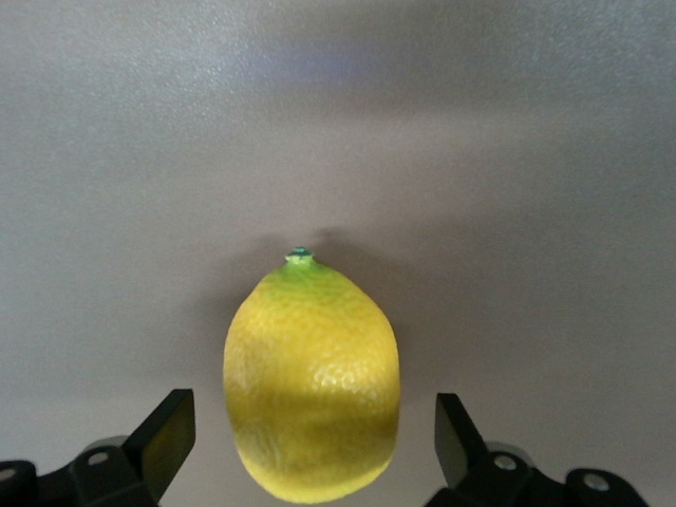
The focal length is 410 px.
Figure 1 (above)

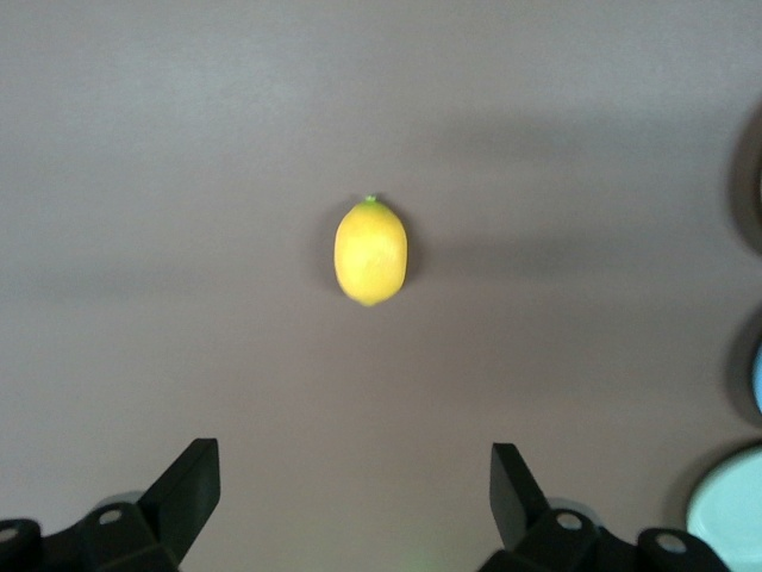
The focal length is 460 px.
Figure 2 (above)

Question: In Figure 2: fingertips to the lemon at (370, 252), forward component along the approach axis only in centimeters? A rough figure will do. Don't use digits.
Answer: twenty-two centimetres

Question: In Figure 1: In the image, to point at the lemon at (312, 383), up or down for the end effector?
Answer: up

